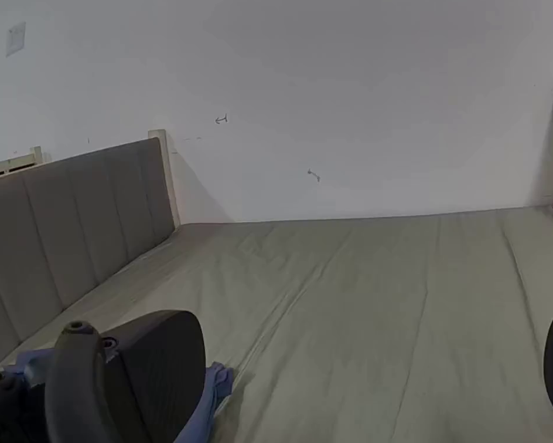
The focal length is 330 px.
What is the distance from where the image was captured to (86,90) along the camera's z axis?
134.0 centimetres

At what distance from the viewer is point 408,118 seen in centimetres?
101.5

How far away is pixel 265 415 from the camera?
1.486ft

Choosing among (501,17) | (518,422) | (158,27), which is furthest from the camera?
(158,27)

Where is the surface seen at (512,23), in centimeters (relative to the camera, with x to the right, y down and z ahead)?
(76.9, -66.1, 77.6)

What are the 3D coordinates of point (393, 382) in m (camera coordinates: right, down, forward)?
(0.163, 0.255, 0.462)

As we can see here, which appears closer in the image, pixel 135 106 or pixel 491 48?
pixel 491 48

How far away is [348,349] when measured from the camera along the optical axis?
1.836ft

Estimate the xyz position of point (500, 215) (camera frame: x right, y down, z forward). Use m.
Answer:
(0.750, 0.003, 0.954)

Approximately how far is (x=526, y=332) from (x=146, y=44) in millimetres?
1518

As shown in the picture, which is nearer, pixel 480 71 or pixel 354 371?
pixel 354 371

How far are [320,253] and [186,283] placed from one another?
37.5cm

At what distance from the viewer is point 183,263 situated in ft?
3.298

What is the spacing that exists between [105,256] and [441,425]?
0.952 m

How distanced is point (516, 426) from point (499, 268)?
0.459 meters

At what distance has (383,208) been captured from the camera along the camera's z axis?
45.25 inches

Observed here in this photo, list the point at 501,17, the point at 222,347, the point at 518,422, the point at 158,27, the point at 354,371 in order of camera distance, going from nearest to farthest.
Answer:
the point at 518,422
the point at 354,371
the point at 222,347
the point at 501,17
the point at 158,27

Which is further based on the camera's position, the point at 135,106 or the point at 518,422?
the point at 135,106

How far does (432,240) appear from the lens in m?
0.890

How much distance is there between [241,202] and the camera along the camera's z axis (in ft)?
4.243

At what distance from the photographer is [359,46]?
0.974 m

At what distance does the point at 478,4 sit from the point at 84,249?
145.1 centimetres

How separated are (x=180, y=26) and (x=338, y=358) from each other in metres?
1.227
